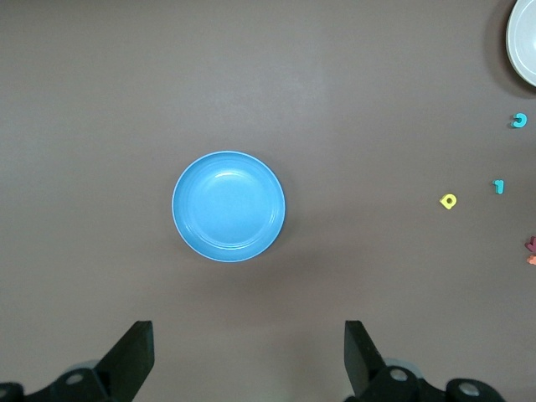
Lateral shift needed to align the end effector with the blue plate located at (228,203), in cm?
6.7 centimeters left
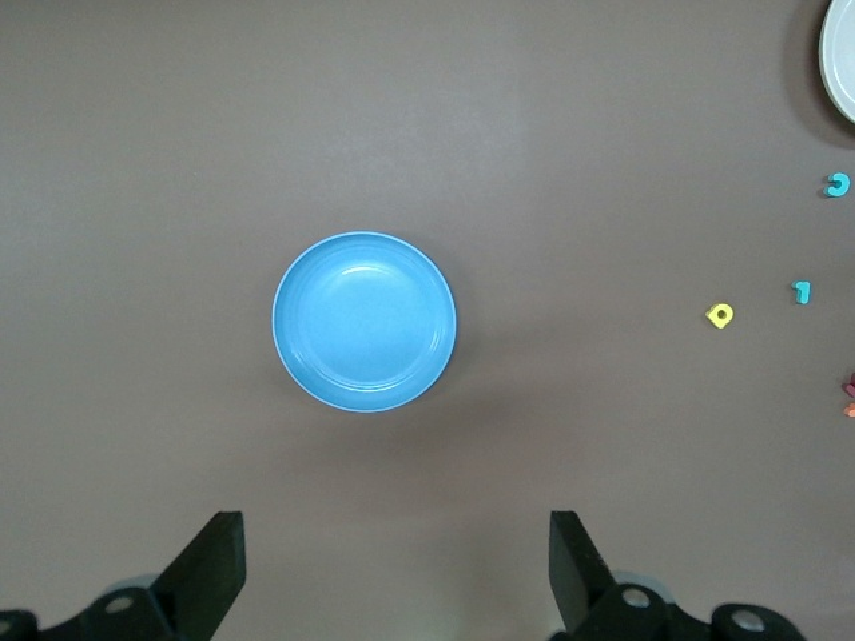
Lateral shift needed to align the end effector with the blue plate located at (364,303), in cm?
6.5 centimeters left
